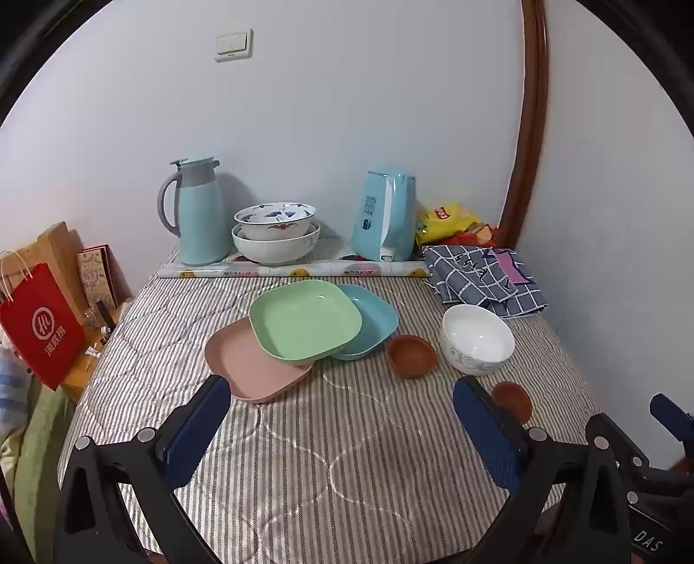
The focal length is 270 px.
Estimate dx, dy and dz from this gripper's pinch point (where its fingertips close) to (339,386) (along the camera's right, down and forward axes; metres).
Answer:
(-0.004, 0.078, 0.214)

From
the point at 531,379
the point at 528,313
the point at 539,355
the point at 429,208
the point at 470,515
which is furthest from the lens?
the point at 429,208

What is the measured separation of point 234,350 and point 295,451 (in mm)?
178

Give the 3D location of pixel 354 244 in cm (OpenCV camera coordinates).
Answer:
(2.7, -13.4, 61.4)

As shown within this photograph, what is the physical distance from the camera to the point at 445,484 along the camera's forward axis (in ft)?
0.780

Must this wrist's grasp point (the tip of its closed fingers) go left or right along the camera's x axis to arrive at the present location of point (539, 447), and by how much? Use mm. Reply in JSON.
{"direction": "right", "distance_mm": 61}

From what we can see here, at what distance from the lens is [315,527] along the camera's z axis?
0.649 ft

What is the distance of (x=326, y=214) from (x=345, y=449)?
1.855 ft

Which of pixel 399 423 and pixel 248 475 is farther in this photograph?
pixel 399 423

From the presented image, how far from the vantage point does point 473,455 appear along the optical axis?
265mm

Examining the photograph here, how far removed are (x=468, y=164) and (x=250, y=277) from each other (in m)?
0.647

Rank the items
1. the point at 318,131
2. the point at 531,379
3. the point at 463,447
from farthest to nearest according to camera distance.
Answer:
1. the point at 318,131
2. the point at 531,379
3. the point at 463,447

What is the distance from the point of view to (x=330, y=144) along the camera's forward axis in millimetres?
565

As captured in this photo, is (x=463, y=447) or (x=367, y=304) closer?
(x=463, y=447)

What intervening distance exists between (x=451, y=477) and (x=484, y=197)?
744 mm

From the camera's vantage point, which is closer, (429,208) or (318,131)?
(318,131)

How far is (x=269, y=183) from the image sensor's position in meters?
0.602

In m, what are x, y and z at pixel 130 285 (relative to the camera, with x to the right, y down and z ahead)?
(-0.725, -0.056, 0.697)

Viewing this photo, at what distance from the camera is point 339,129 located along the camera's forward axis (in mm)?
545

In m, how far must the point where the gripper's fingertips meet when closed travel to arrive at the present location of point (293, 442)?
0.201

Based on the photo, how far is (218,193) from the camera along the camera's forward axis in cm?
51.5

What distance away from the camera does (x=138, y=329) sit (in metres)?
0.382

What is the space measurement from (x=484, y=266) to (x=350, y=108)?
484 millimetres

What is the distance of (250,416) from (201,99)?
68.9cm

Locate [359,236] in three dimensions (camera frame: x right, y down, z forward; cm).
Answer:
(3.7, -14.9, 59.1)

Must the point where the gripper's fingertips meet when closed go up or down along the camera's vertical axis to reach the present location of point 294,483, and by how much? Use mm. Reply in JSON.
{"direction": "down", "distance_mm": 160}

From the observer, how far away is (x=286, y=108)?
1.629ft
